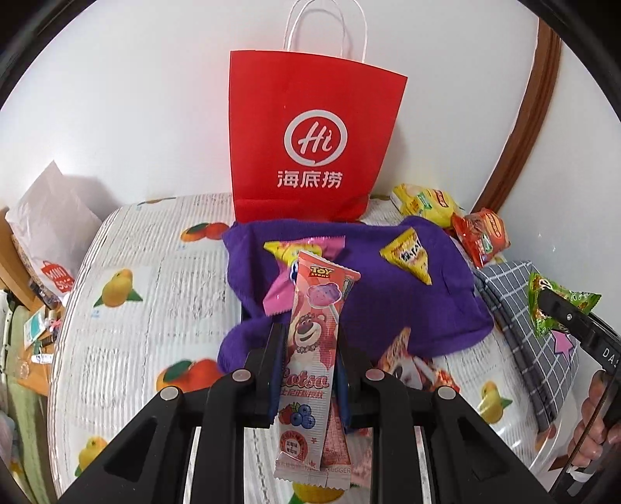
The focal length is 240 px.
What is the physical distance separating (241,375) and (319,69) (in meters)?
0.30

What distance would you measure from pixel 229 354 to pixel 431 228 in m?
0.37

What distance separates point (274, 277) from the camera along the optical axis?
30.7 centimetres

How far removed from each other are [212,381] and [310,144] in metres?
0.30

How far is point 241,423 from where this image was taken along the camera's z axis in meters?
0.06

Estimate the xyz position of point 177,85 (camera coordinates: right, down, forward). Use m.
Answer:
(-0.206, -0.293, 0.254)

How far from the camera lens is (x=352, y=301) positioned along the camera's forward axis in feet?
0.98

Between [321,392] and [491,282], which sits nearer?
[321,392]

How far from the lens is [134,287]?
26.7cm

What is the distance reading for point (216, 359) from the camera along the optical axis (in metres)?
0.23

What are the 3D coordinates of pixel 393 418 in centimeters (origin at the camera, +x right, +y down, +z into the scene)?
(2.4, 4.2, 5.4)

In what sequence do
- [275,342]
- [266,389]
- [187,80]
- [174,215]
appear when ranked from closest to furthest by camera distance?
1. [266,389]
2. [275,342]
3. [187,80]
4. [174,215]

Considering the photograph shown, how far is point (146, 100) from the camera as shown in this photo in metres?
0.25

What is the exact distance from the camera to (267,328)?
239mm

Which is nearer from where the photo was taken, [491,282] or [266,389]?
[266,389]

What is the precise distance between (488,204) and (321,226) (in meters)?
0.58

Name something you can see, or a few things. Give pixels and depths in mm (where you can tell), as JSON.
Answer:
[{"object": "white bag", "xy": [51, 232]}, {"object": "long pink Lotso lollipop packet", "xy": [312, 341], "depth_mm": 96}, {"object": "red paper bag", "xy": [314, 140], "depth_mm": 278}]

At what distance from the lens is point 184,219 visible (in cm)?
37.3
